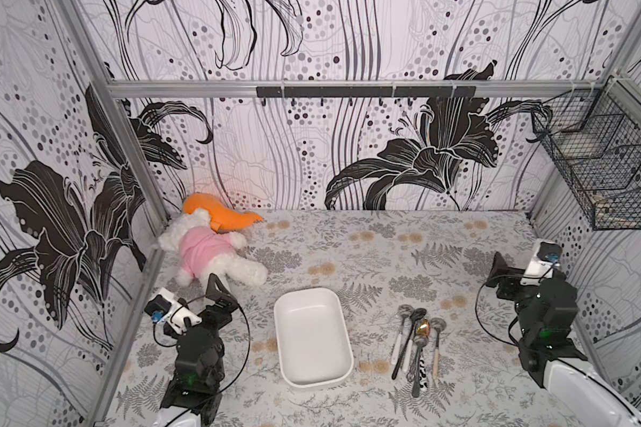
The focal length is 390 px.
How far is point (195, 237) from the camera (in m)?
1.053
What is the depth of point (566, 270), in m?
1.124
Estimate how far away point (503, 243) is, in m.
1.171
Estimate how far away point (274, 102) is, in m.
0.993
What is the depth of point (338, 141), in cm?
108.4
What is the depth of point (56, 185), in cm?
78.9
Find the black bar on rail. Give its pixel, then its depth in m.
(278, 91), 0.927 m
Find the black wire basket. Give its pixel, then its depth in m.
(618, 161), 0.900 m
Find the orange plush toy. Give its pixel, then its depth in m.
(222, 216), 1.174 m
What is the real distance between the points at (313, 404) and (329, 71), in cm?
77.3
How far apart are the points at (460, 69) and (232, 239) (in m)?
0.725
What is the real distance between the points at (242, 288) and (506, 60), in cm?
86.1
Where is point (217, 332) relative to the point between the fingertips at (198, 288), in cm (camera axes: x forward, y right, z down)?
-5.7, 5.6, 7.8
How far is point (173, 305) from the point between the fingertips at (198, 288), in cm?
12.2
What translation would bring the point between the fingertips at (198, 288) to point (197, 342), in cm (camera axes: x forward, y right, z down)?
-18.8, 6.1, 6.8
